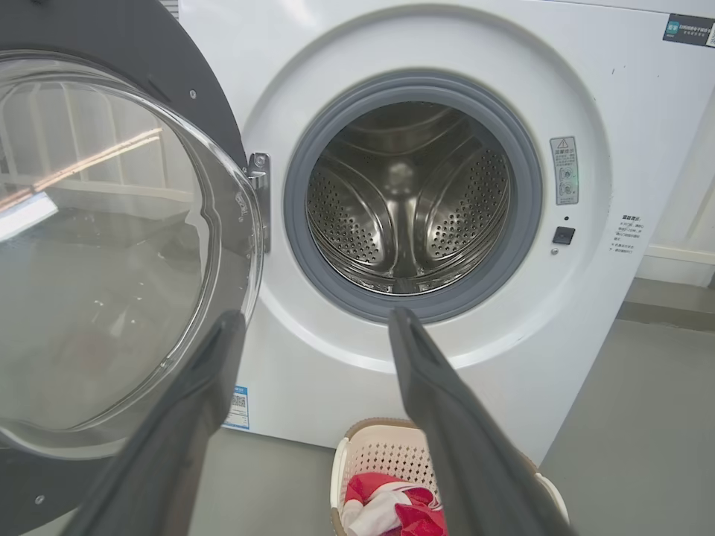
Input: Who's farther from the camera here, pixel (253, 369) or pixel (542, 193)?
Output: Pixel (253, 369) is the farther one.
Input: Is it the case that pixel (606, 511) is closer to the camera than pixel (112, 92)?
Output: No
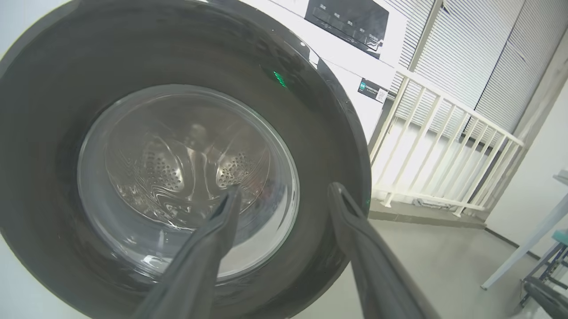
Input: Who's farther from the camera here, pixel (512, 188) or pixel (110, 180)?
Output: Pixel (512, 188) is the farther one.
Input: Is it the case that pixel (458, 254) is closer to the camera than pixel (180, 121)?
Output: No
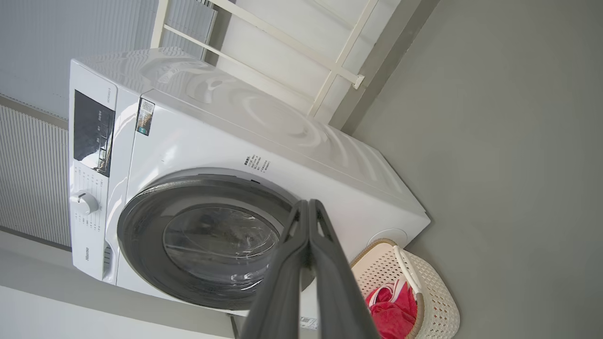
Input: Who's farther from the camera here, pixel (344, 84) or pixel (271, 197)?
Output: Pixel (344, 84) is the farther one.
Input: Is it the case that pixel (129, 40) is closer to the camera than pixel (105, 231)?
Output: No
